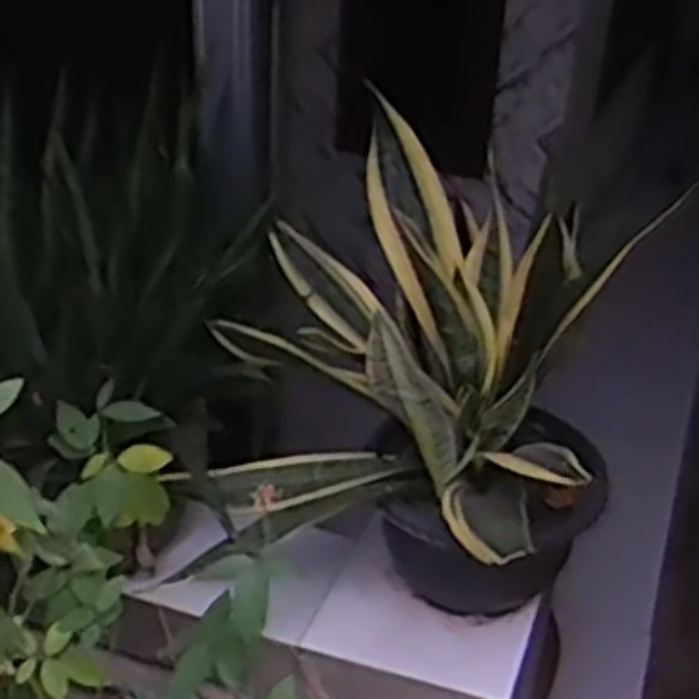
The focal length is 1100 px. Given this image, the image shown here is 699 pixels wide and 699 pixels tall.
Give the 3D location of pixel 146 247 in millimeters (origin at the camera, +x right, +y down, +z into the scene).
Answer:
(-199, -100, 1106)

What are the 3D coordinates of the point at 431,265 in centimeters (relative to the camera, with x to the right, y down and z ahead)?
(7.9, -8.0, 106.6)

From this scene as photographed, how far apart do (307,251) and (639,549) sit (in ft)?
4.673

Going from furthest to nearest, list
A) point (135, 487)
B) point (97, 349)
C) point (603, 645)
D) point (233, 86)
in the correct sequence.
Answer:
point (603, 645) → point (233, 86) → point (97, 349) → point (135, 487)

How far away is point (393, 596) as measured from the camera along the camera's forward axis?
1.265 m

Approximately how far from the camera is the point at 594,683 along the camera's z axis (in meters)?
2.135

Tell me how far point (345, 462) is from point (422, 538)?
12.5 centimetres

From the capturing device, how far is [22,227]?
1.032m

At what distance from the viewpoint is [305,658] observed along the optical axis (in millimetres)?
1213

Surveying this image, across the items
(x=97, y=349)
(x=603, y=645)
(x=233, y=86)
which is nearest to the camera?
(x=97, y=349)

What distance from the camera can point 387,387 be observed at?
1.065m

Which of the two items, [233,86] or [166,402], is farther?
[233,86]

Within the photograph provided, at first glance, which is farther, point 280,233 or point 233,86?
point 233,86

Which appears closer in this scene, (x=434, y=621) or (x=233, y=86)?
(x=434, y=621)

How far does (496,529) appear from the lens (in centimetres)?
100.2

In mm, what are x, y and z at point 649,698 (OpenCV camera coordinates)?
(599, 698, 2149)

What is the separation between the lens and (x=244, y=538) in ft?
3.615

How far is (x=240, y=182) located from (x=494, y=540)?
61.9 cm

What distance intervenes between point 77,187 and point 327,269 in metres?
0.270

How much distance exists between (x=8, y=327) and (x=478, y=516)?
48.5 centimetres

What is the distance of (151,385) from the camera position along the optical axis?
3.932 ft

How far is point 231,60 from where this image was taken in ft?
4.322

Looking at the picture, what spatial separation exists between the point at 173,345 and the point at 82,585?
345 millimetres
